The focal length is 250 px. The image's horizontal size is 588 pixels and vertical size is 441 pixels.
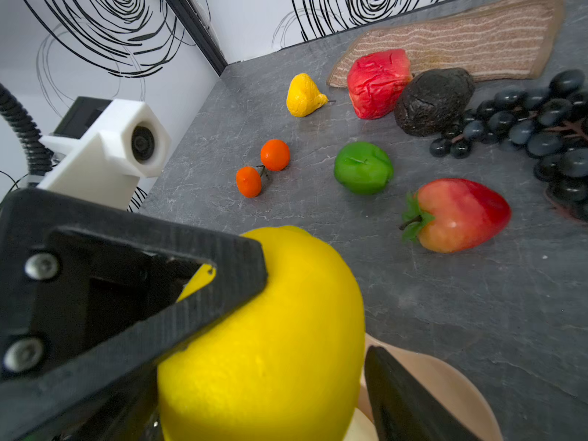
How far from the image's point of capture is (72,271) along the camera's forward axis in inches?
2.77

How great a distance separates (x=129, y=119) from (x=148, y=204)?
46.7 centimetres

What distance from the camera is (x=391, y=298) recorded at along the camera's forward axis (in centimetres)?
23.8

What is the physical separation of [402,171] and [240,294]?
10.56 inches

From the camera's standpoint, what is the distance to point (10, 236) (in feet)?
0.196

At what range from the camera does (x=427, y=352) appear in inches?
8.23

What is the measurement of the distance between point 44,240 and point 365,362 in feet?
0.379

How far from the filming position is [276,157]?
351 mm

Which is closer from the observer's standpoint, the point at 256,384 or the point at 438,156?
the point at 256,384

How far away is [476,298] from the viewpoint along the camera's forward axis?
0.213 metres

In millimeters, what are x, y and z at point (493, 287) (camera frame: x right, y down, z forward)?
(156, 50, 211)

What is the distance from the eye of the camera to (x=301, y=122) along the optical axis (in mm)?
408

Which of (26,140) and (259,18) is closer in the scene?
(26,140)

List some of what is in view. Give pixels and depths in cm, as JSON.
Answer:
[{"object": "glossy yellow plastic lemon", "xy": [269, 344], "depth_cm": 6.5}]

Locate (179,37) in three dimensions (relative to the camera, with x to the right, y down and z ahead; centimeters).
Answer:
(-29.5, -43.8, 59.9)

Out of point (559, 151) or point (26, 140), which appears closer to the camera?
point (26, 140)

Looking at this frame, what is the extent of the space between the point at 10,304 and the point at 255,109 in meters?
0.487

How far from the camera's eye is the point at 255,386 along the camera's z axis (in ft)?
0.201
